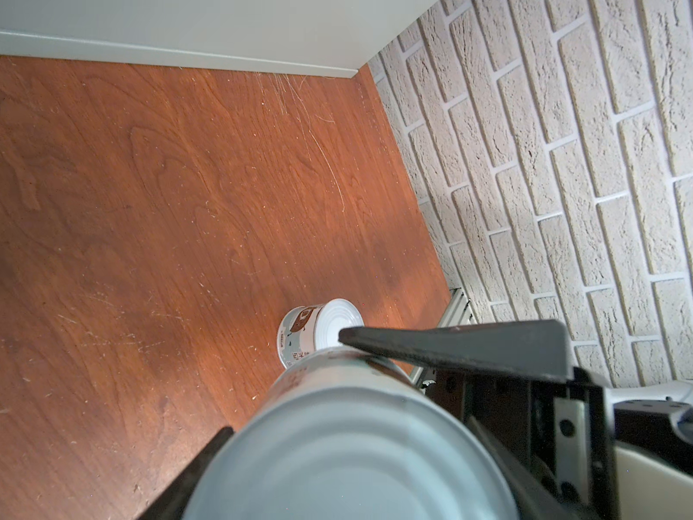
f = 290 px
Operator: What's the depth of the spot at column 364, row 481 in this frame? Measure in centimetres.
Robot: 6.0
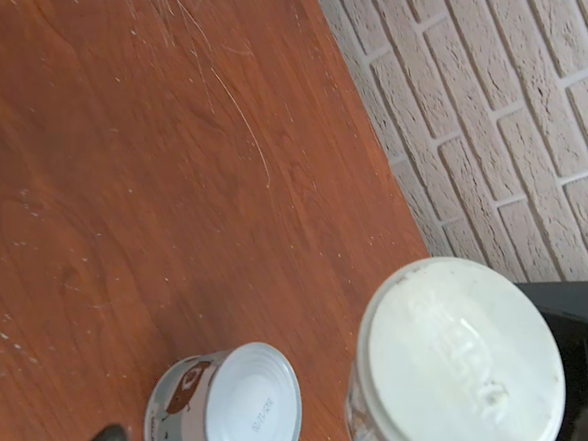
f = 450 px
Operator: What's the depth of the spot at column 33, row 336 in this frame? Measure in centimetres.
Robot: 27.3
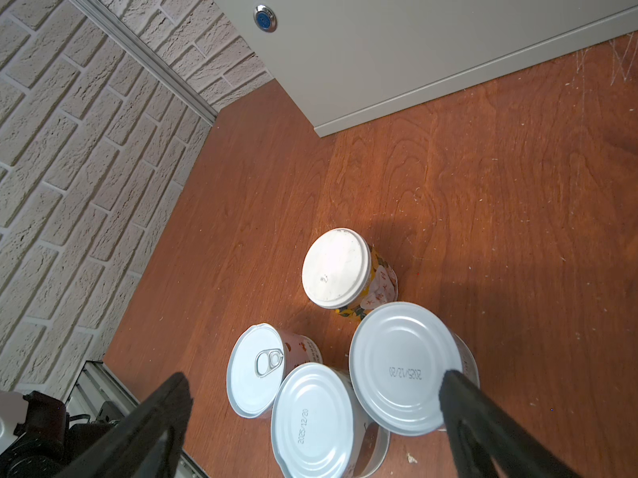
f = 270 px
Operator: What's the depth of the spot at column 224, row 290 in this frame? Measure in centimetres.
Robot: 43.3
